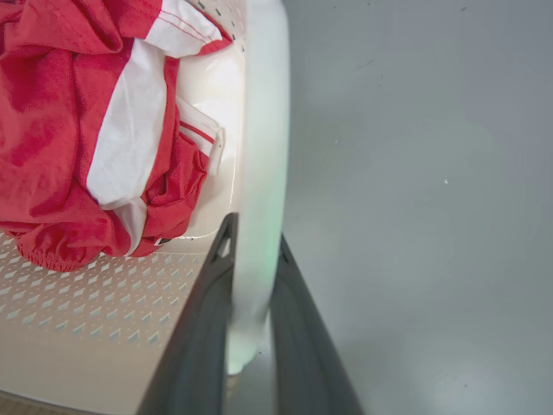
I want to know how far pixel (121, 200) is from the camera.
8.7 inches
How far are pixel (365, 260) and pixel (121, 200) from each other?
9.9 inches
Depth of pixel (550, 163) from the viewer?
11.1 inches
